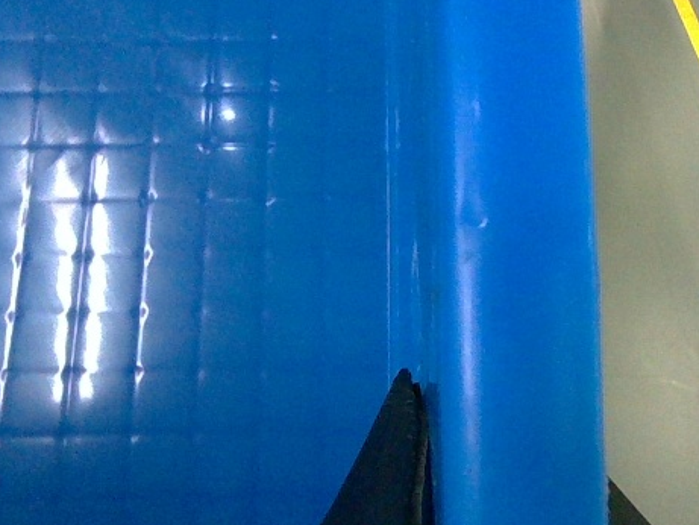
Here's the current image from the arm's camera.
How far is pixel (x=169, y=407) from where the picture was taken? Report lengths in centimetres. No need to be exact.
Pixel (x=169, y=407) sits about 21 cm away.
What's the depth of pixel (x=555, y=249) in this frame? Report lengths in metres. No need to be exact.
It's 0.06 m away.
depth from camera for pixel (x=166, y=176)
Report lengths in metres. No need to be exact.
Roughly 0.23 m from the viewpoint.
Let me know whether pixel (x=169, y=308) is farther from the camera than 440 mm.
No.
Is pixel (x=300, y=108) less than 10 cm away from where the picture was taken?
No.
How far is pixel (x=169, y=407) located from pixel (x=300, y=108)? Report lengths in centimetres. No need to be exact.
About 12 cm.
